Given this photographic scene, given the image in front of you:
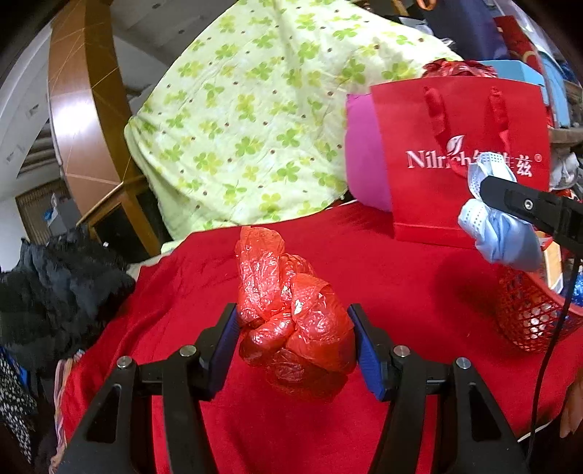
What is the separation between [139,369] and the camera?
2.44 inches

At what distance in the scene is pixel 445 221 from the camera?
0.361m

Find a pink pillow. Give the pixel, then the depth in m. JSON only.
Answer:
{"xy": [364, 164], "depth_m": 0.564}

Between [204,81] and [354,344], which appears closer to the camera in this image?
[354,344]

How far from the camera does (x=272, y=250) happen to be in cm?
10.2

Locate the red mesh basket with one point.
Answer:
(528, 314)

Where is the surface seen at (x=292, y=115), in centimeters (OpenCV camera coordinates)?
(0.5, -61.0, 88.5)

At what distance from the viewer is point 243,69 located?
0.779 meters

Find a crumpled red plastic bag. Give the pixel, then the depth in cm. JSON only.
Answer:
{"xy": [292, 310], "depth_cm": 8.9}

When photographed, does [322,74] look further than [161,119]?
No

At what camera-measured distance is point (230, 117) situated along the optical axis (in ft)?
2.869

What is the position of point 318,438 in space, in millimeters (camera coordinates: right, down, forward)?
(32, 222, 193)

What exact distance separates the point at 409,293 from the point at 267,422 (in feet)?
0.968

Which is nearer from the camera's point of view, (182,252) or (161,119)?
(182,252)

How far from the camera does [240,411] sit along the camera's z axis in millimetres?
255

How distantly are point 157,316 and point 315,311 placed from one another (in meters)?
0.613

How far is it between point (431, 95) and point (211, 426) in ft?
2.014

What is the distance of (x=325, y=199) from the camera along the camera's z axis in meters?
0.887

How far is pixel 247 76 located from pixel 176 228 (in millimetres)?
839

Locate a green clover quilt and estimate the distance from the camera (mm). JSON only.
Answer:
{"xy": [255, 109], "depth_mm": 870}

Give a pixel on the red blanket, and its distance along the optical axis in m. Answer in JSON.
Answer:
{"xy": [383, 263], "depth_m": 0.418}

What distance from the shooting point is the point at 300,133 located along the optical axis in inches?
35.97
